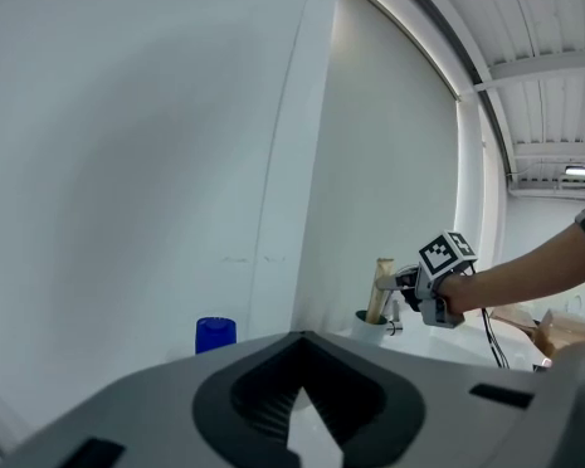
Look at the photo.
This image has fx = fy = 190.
Depth order question: does the spot at pixel (273, 71) come after the toothbrush located at (375, 306) going away from the camera? (yes/no)
Answer: No.
Depth order question: does the spot at pixel (131, 335) come after the spot at pixel (336, 159) going away from the camera? (yes/no)
Answer: No.
Depth order question: does the spot at pixel (448, 185) come after the spot at pixel (386, 215) going away from the camera? (yes/no)
Answer: Yes.
Depth order question: does the spot at pixel (149, 273) come after the spot at pixel (379, 162) going away from the camera? (yes/no)
Answer: No.
